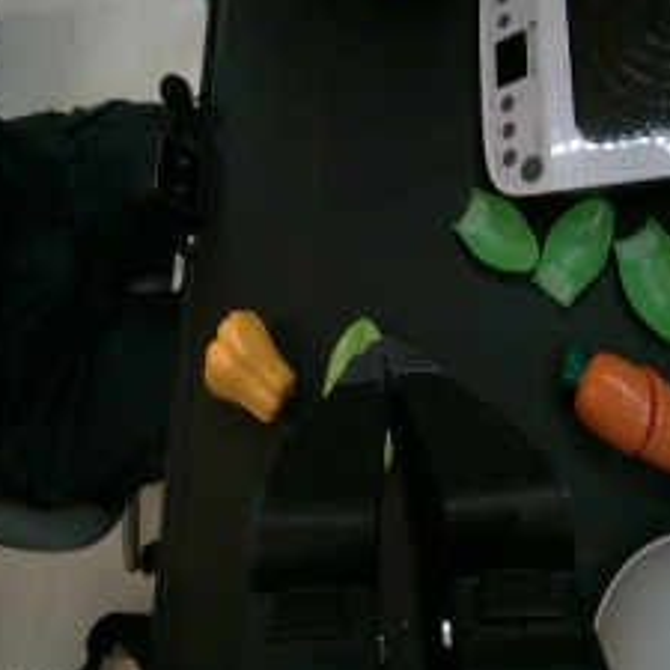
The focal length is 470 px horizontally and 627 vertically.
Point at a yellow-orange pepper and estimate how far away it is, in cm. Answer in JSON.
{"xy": [248, 361], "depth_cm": 32.1}
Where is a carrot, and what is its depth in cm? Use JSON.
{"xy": [644, 415], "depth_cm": 23.8}
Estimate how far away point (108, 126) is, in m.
0.58
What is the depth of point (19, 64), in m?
1.60
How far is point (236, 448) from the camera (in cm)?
34.6
